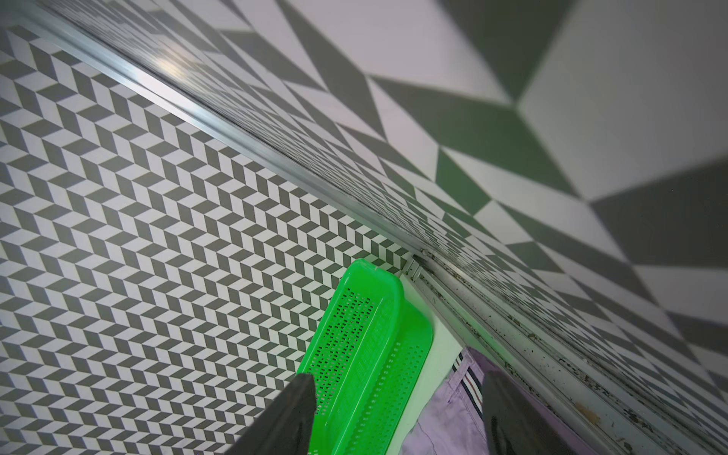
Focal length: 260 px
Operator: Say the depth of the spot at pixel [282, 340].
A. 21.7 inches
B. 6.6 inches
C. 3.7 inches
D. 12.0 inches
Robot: A. 21.7 inches
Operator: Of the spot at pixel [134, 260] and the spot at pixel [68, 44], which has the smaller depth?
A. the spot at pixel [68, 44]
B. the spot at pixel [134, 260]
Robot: A. the spot at pixel [68, 44]
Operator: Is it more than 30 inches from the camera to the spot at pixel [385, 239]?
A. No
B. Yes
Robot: A. No
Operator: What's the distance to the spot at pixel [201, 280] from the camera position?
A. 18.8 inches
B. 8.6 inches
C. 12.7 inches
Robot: A. 18.8 inches
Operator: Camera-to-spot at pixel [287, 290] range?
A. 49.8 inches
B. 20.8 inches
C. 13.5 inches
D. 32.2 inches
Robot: B. 20.8 inches
